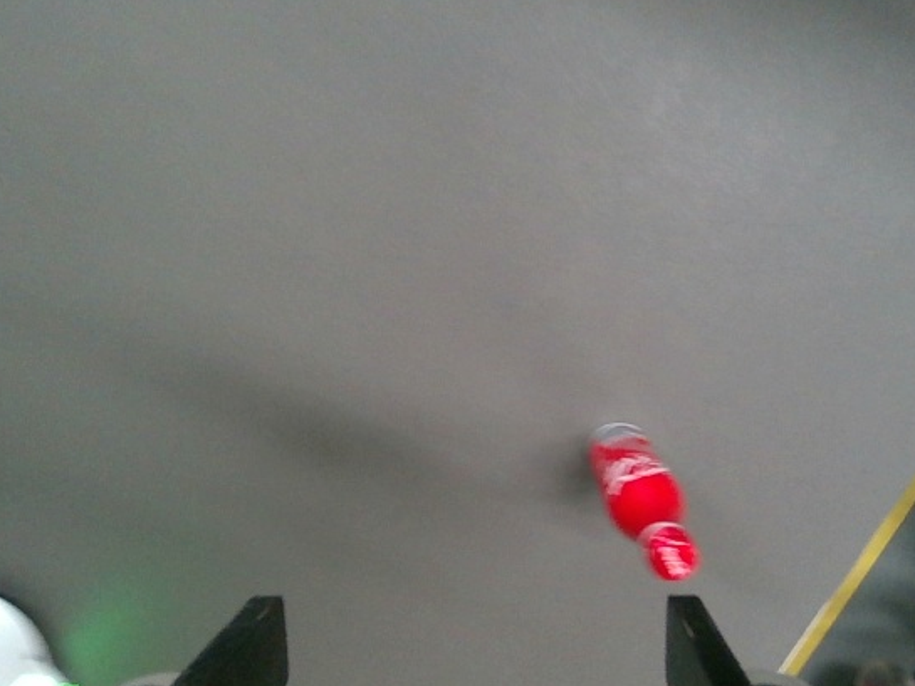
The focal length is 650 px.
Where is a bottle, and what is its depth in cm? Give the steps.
Position in the image: (642, 492)
Opposite edges: (614, 523), (676, 480)
Apparent size = sqrt((676 - 614)^2 + (523 - 480)^2) = 75 px
Physical size: about 5.1 cm
Depth = focal length * physical size / apparent size = 650 * 5.1 / 75 = 44.2 cm
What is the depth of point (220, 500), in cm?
54.3
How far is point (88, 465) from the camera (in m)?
0.531
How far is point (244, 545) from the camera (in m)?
0.553
